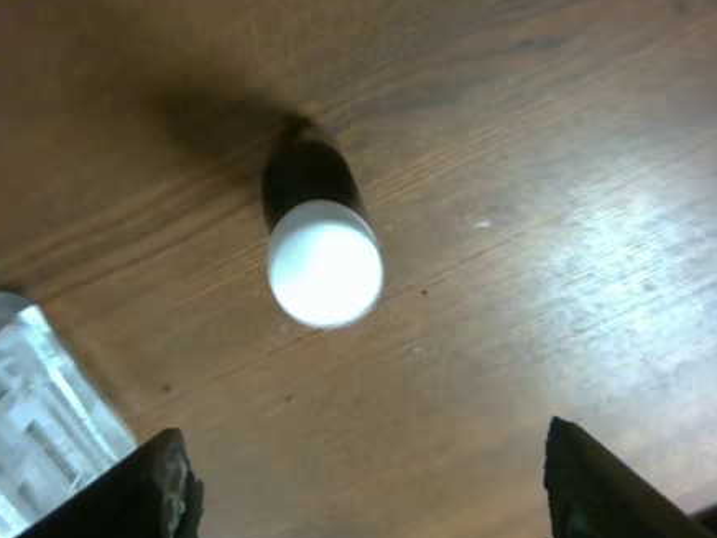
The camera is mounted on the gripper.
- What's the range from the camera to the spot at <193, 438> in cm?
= 28.4
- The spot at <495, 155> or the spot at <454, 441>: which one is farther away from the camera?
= spot at <454, 441>
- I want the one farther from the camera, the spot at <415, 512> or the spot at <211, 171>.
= spot at <415, 512>
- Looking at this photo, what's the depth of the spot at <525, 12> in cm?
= 22.1
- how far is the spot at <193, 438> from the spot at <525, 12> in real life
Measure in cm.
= 26.1
